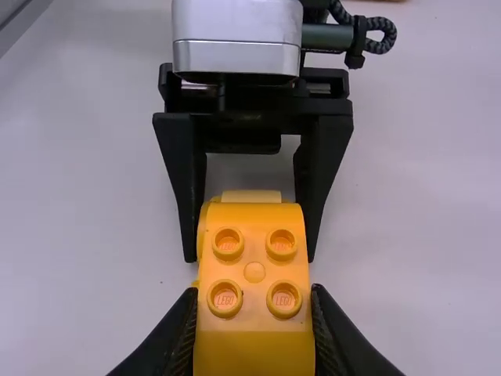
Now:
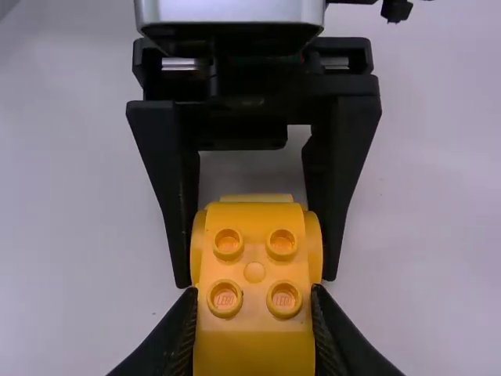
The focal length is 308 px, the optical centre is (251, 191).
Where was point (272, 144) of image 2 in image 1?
[268, 150]
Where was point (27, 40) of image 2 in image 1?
[56, 45]
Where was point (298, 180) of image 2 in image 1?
[288, 179]
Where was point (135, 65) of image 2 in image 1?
[161, 84]
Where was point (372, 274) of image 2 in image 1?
[343, 258]
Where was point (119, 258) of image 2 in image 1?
[136, 236]
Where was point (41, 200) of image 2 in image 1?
[71, 185]
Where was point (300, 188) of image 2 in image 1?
[291, 186]
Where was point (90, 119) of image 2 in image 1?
[112, 119]
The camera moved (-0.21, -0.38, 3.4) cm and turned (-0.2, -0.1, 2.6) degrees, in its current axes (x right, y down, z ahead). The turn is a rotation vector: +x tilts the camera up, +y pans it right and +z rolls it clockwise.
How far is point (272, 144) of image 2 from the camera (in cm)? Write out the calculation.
Same point in image 1: (268, 150)
Lens distortion: small
With the camera's turn undone = (268, 150) rotated by (0.2, 0.1, -2.6) degrees = (267, 148)
Disparity in x = 267 - 272 = -5 px, too small to triangulate
Depth: about 15.4 cm
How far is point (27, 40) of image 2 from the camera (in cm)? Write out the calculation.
Same point in image 1: (56, 45)
Lens distortion: small
With the camera's turn undone = (56, 45) rotated by (0.2, 0.1, -2.6) degrees = (50, 53)
Disparity in x = 50 - 27 = 23 px
Pixels from centre = 50 - 251 = -201 px
Depth = (focal length * move right - pixels from centre * move ahead) / disparity = (308 * (-0.21) - (-201) * 3.4) / 23 = (-64.68 - (-683.4)) / 23 = 618.72 / 23 = 26.9 cm
